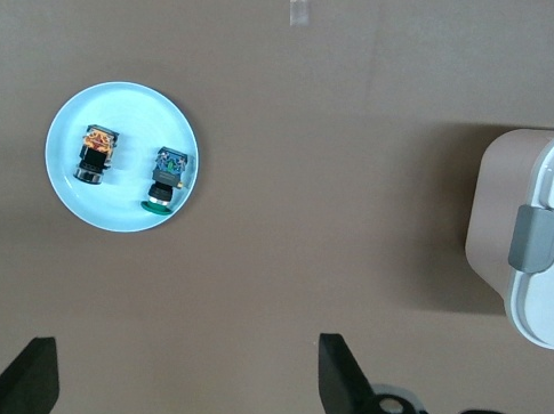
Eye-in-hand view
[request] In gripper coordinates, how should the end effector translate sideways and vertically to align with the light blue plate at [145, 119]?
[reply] It's 8.1 centimetres left and 10.1 centimetres up.
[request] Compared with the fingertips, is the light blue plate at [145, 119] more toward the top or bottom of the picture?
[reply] The light blue plate at [145, 119] is closer to the top edge than the fingertips.
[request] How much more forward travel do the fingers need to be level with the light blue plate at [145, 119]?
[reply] 38.9 centimetres from the fingertips.
